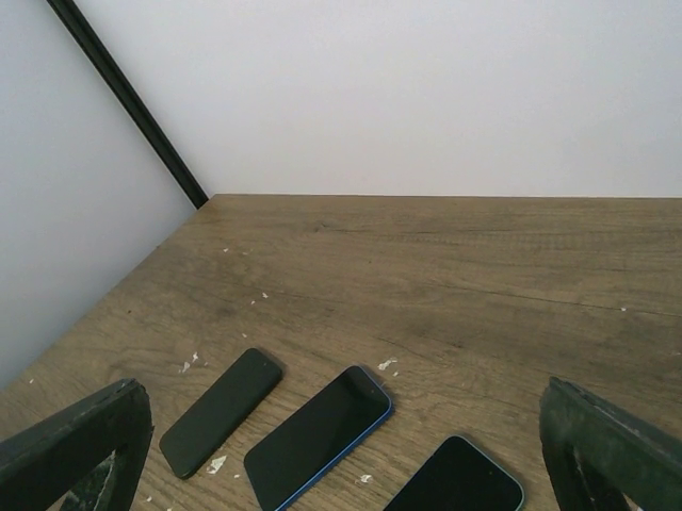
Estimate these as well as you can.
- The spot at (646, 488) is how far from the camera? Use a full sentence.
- From the viewpoint of this photo, the spot at (646, 488) is 6.3 centimetres away.
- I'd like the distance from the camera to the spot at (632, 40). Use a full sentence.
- Seen from the camera, the spot at (632, 40) lies at a depth of 37.0 centimetres.
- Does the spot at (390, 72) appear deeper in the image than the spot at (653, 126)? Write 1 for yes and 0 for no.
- 1
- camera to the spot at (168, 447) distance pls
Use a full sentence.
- The distance between the camera and the spot at (168, 447) comes out to 44.7 centimetres.
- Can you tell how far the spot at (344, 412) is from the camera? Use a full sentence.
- Relative to the camera, the spot at (344, 412) sits at a depth of 39.4 centimetres.
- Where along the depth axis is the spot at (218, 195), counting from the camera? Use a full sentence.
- The depth of the spot at (218, 195) is 94.6 centimetres.
